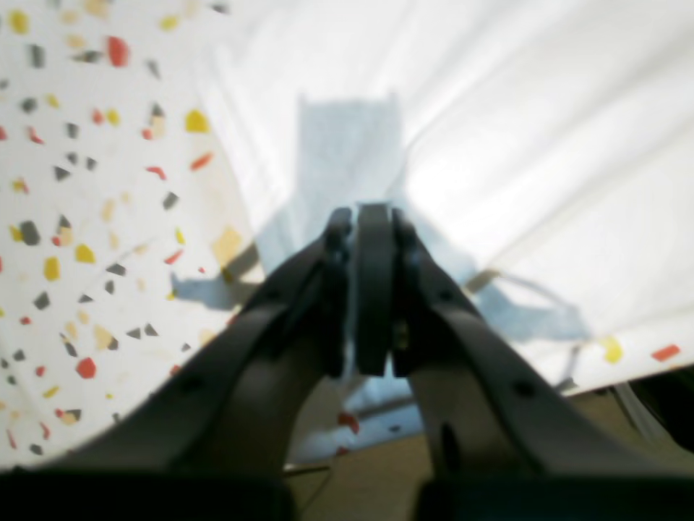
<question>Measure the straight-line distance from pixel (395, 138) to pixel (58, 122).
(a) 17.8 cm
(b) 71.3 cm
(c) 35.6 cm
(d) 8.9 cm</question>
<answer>a</answer>
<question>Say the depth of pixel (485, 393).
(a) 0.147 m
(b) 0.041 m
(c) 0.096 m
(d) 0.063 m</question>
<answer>d</answer>
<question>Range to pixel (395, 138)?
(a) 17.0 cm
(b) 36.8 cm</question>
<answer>a</answer>
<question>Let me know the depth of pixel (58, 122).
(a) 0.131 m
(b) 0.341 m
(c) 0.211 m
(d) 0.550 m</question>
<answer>c</answer>
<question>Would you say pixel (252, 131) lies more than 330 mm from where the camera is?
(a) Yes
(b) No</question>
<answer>b</answer>
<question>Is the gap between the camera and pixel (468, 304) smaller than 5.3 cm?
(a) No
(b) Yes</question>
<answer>a</answer>
